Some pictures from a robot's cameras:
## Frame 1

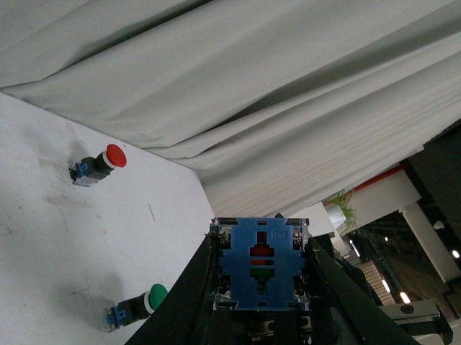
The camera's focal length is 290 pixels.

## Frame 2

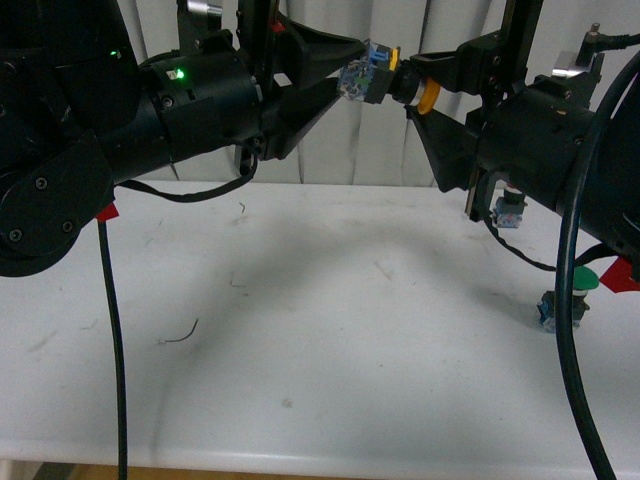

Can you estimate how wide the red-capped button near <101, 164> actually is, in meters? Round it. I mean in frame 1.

0.03

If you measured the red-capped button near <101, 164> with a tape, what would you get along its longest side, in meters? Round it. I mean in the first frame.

0.09

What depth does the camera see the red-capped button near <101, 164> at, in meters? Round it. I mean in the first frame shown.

0.42

